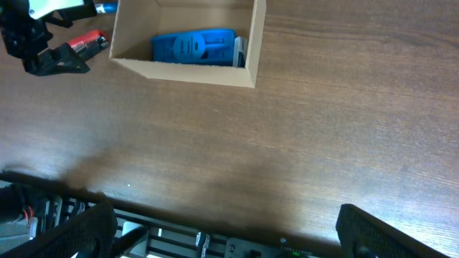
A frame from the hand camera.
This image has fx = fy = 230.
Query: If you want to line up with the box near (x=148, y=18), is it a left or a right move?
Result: left
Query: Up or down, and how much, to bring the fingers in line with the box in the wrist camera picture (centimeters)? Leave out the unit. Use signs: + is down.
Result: -7.8
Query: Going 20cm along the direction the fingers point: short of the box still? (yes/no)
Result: yes
